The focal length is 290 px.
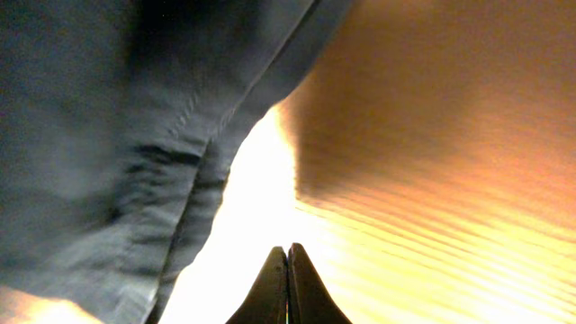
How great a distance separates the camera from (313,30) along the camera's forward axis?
0.279 feet

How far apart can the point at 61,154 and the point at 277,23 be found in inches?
4.13

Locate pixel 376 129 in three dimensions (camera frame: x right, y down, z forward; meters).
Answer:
(0.030, -0.010, 0.094)

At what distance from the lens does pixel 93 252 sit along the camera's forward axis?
14.1 cm

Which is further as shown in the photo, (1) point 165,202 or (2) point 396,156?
(1) point 165,202

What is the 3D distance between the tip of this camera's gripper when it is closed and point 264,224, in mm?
23

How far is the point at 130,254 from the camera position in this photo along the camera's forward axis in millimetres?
136

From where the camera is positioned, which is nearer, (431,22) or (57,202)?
(431,22)

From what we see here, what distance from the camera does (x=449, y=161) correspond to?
0.316ft

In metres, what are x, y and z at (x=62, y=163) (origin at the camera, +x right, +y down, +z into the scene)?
(-0.095, 0.001, 0.123)

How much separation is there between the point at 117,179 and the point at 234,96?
0.220ft

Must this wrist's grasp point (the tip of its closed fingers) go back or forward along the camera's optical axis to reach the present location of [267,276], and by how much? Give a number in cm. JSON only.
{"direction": "back", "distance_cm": 2.2}

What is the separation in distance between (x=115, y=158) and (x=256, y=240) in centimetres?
6.8

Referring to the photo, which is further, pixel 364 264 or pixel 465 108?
pixel 364 264

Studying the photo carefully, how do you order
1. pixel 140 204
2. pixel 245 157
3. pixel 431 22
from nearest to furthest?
1. pixel 431 22
2. pixel 245 157
3. pixel 140 204

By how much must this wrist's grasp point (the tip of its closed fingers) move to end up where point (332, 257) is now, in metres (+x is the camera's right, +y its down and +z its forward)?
(0.019, 0.004, 0.023)

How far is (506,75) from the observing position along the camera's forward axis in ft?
0.276

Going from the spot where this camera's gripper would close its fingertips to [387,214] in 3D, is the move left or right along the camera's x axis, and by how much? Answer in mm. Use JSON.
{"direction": "right", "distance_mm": 38}

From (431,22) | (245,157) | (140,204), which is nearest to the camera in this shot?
(431,22)

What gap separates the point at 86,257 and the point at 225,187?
0.090 metres

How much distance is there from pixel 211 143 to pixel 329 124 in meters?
0.044

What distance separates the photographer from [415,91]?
0.088 meters

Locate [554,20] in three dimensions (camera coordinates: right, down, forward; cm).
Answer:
(7.2, -3.8, 7.8)

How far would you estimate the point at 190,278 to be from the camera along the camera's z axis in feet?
0.429

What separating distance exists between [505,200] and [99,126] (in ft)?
0.505

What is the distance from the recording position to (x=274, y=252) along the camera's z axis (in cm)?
8.9

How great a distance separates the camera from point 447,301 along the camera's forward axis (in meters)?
0.121
